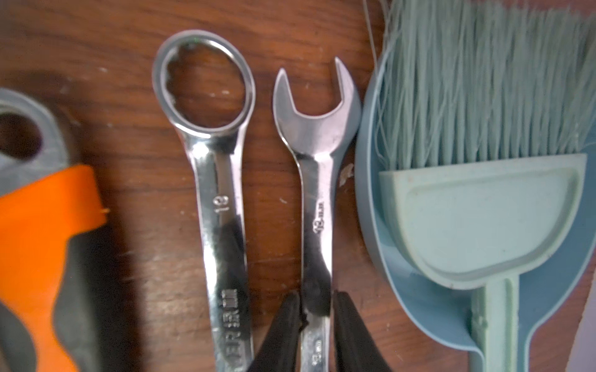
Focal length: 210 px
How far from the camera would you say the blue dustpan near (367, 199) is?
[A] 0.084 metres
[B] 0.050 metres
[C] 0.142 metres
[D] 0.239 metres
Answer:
[A] 0.084 metres
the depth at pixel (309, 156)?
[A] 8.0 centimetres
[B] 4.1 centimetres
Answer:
[A] 8.0 centimetres
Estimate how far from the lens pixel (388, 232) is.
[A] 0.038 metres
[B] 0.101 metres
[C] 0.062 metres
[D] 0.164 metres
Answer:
[B] 0.101 metres
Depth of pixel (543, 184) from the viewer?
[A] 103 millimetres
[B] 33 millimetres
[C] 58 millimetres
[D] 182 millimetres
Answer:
[A] 103 millimetres
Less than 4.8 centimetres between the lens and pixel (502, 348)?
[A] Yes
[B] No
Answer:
[B] No
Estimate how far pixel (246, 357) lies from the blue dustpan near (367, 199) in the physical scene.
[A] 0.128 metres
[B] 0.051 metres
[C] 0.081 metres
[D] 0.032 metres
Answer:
[C] 0.081 metres
